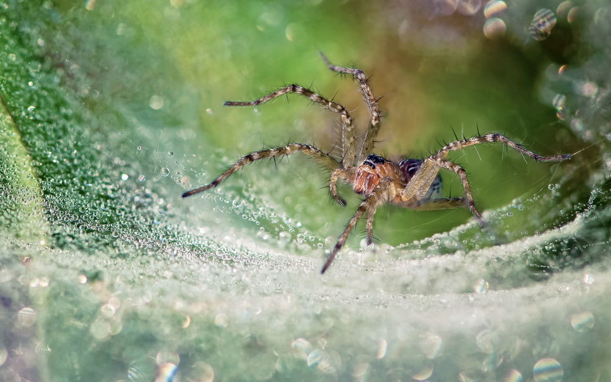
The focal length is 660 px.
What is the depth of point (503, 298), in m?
0.029
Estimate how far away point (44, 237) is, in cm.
2.9
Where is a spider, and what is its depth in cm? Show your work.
Location: (374, 168)
Endpoints: (225, 104), (567, 159)
Size in the image = √((567 − 225)² + (159 − 104)²) = 346 px
True size ≈ 2.0 cm
Depth = focal length × true size ÷ size in the image = 660 × 2.0 ÷ 346 = 3.8 cm
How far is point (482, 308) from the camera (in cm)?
2.9
